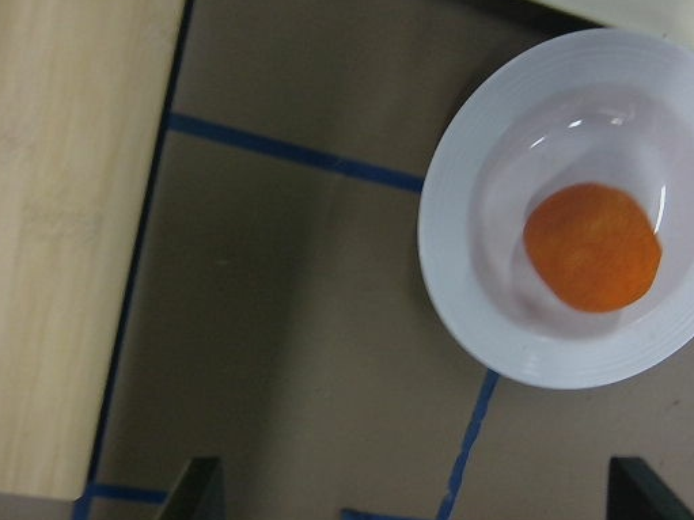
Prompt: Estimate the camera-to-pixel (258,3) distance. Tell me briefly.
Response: From the viewpoint of this photo, pixel (258,3) is 330 mm away.

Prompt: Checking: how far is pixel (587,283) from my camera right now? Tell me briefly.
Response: Relative to the camera, pixel (587,283) sits at a depth of 346 mm.

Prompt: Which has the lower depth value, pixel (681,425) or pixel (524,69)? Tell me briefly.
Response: Comparing how far pixel (681,425) and pixel (524,69) are from the camera, the nearer is pixel (524,69).

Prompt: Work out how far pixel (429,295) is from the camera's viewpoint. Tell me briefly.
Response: The estimated depth of pixel (429,295) from the camera is 400 mm.

